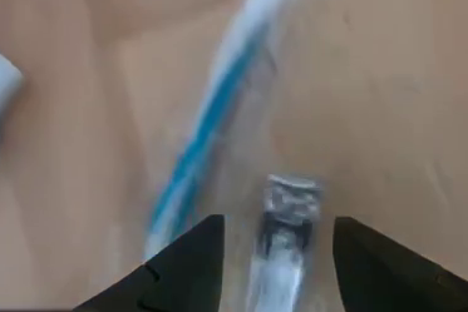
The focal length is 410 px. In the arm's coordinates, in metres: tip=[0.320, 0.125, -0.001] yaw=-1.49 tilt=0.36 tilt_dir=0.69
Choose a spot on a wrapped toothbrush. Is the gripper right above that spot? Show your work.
Wrapped toothbrush: at (215, 109)
Spot straight below the gripper: (293, 220)
Offset right in the picture ≈ -0.023 m
Offset up in the picture ≈ 0.033 m
Picture right, in the arm's axes = (cos(yaw), sin(yaw)) = (cos(-1.49), sin(-1.49)) = (0.081, -0.997)
Picture up, in the arm's axes = (-sin(yaw), cos(yaw)) = (0.997, 0.081)
Move = offset right × picture right + offset up × picture up = -0.023 × (0.081, -0.997) + 0.033 × (0.997, 0.081) = (0.031, 0.026) m
New position = tip + move = (0.320, 0.125) + (0.031, 0.026) = (0.351, 0.151) m
Length of the move = √(0.031² + 0.026²) = 0.040 m
Lined up (within 0.02 m)? 0.040 ≥ 0.02, so no
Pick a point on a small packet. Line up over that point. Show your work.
Small packet: at (277, 246)
Spot straight below the gripper: (293, 220)
Offset right in the picture ≈ -0.005 m
Offset up in the picture ≈ -0.008 m
Picture right, in the arm's axes = (cos(yaw), sin(yaw)) = (cos(-1.49), sin(-1.49)) = (0.081, -0.997)
Picture up, in the arm's axes = (-sin(yaw), cos(yaw)) = (0.997, 0.081)
Move = offset right × picture right + offset up × picture up = -0.005 × (0.081, -0.997) + (-0.008) × (0.997, 0.081) = (-0.008, 0.004) m
New position = tip + move = (0.320, 0.125) + (-0.008, 0.004) = (0.312, 0.129) m
Length of the move = √((-0.008)² + 0.004²) = 0.009 m
Lined up already (within 0.02 m)? 0.009 < 0.02, so yes
